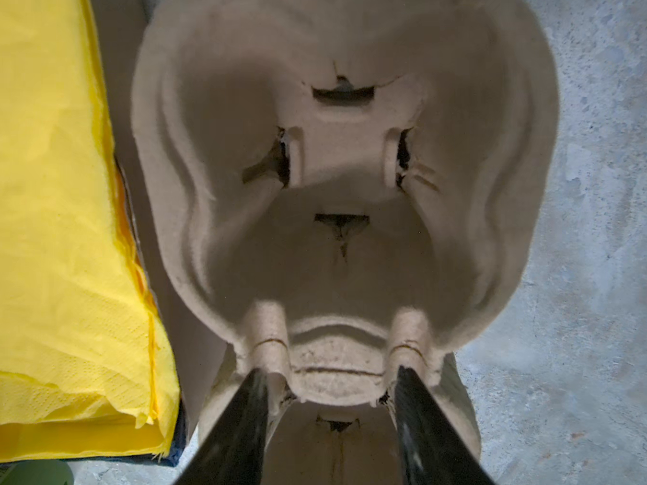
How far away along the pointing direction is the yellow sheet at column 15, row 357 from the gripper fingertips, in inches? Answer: ~1.7 in
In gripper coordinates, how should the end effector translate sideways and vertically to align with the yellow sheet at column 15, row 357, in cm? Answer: left 15.0 cm, down 4.2 cm
